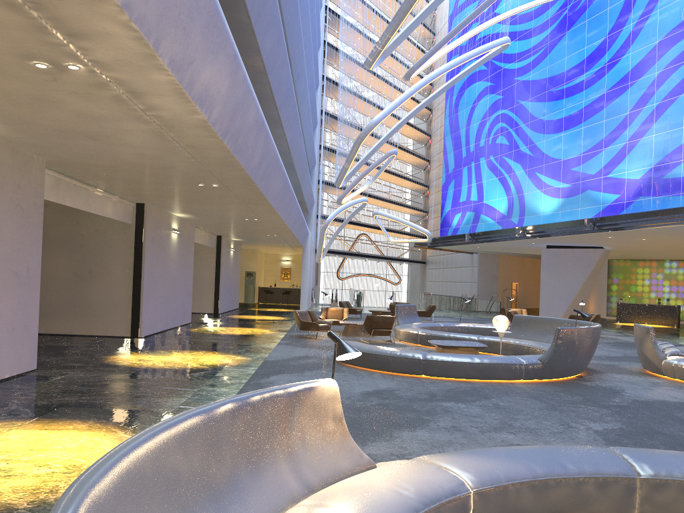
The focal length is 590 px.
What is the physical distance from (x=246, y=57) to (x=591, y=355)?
9.85 m

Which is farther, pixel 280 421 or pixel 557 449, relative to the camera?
pixel 557 449

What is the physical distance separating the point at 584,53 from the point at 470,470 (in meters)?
29.0

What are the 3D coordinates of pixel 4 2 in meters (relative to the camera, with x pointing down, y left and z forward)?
(-1.87, 2.30, 4.04)

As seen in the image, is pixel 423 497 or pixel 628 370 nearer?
pixel 423 497

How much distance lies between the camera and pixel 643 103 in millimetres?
24603

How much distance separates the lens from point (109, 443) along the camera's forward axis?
5691 mm

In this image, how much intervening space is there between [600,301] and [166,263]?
97.7 ft

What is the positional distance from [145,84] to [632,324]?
3112 centimetres

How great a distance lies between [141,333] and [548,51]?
84.7 ft

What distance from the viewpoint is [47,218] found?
1506 cm

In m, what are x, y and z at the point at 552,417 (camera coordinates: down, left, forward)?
(1.81, -2.69, 7.59)

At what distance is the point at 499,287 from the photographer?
46.1 m

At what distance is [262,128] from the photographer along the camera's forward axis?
9.66 metres

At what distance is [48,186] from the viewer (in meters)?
10.6

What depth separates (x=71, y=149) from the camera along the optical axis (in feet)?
29.1

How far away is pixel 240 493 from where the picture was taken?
3.00m

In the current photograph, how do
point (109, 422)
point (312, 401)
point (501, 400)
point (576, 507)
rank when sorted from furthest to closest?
point (501, 400)
point (109, 422)
point (576, 507)
point (312, 401)

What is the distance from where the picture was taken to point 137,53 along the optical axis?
4884 mm

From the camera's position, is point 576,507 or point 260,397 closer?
point 260,397

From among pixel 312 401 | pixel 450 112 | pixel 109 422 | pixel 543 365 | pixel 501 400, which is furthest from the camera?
pixel 450 112

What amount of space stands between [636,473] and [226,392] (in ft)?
18.5

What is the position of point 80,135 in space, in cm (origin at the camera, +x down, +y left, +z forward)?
(-188, 350, 793)
